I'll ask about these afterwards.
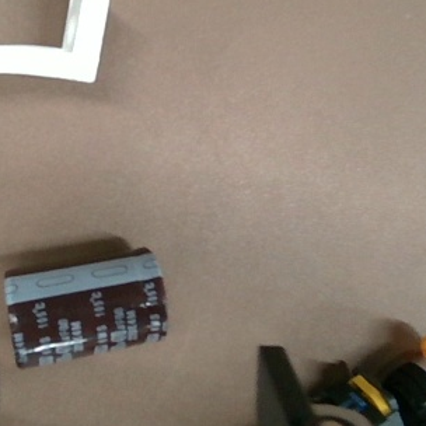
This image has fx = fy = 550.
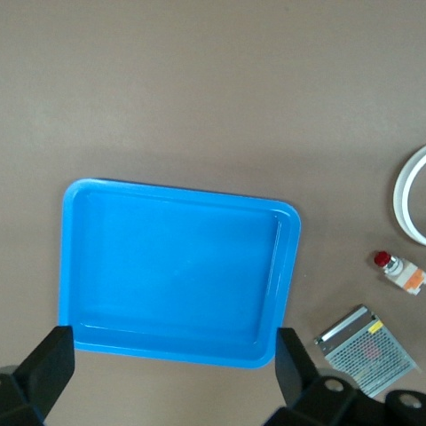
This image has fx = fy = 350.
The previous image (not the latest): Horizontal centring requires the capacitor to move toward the right.
